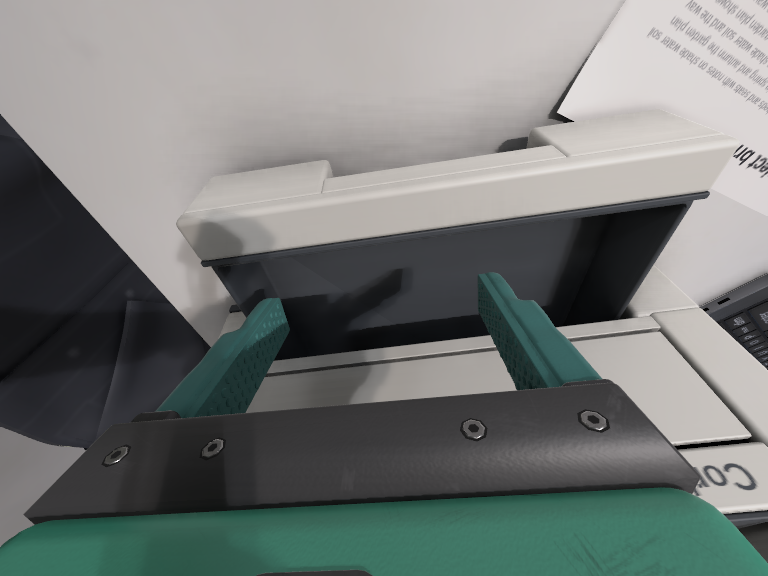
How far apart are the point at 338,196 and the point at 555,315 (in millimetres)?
229

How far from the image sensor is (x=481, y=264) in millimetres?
225

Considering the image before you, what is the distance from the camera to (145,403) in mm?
480

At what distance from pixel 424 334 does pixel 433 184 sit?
0.564 feet

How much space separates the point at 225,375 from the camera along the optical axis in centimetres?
10.3

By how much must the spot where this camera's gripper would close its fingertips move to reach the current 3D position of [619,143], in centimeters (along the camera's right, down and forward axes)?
(10.9, -7.3, -1.5)

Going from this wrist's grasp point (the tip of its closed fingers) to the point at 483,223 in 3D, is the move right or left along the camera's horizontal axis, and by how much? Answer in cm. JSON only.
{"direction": "right", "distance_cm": 5.1}

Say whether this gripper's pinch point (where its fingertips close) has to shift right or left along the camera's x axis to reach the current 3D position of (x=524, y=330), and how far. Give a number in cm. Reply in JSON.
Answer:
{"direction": "right", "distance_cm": 4.9}

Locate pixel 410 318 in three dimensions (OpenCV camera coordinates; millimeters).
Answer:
(23, 26, 263)

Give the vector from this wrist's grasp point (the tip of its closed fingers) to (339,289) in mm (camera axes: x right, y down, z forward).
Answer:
(-32, -7, 82)

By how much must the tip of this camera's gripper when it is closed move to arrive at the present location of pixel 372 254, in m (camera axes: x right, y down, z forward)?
(-0.005, -0.031, 0.060)

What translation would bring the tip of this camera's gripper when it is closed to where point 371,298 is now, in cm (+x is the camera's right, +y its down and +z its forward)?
(-0.7, 0.1, 9.1)

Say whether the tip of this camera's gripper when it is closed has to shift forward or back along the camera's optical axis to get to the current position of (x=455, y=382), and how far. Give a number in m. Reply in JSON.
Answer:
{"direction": "forward", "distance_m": 0.031}

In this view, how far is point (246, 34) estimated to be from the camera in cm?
14.3

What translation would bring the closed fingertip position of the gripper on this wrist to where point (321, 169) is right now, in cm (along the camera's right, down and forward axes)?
(-3.0, -7.0, 0.7)

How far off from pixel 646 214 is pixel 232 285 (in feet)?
0.783

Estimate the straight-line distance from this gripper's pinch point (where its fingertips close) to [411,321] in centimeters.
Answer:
11.8

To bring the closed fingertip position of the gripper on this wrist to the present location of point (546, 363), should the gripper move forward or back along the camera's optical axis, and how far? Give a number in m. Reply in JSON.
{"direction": "back", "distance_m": 0.067}

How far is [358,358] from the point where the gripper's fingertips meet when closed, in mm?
68

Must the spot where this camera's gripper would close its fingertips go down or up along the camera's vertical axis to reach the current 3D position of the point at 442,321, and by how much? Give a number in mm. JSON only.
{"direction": "down", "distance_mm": 22}
